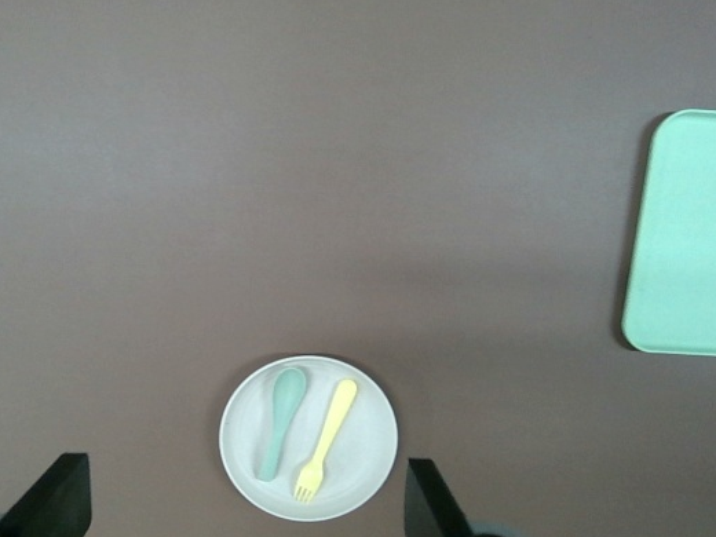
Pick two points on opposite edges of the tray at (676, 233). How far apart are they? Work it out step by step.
Physical size ≈ 26.5 cm
Edges: (669, 114), (669, 353)
Apparent size = 353 − 114 = 239 px
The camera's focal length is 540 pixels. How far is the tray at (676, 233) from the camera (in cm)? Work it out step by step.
Depth = focal length × physical size ÷ apparent size = 540 × 26.5 ÷ 239 = 59.9 cm
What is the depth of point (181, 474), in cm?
62.6
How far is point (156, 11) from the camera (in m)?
0.548
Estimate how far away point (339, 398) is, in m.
0.603
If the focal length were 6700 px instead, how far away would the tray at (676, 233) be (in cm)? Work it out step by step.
Depth = focal length × physical size ÷ apparent size = 6700 × 26.5 ÷ 239 = 742.9 cm
